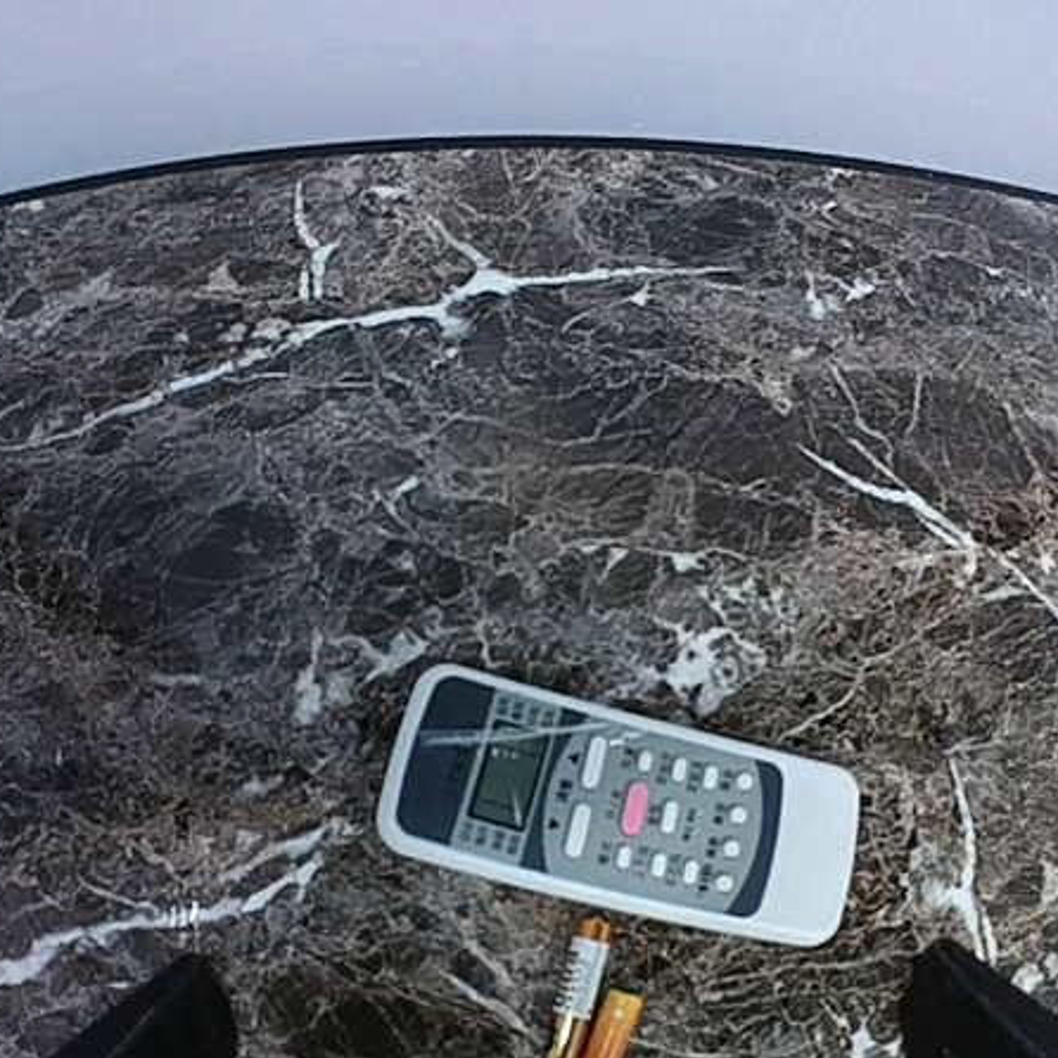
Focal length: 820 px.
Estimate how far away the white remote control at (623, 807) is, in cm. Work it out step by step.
True size ≈ 5.3 cm
Opposite edges: (598, 905), (647, 719)
Size in pixels = √((647 − 598)² + (905 − 719)²) = 192 px
Depth = focal length × true size / size in pixels = 820 × 5.3 / 192 = 22.6 cm
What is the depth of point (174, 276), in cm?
28.1
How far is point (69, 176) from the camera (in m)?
0.315
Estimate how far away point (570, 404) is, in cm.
28.0
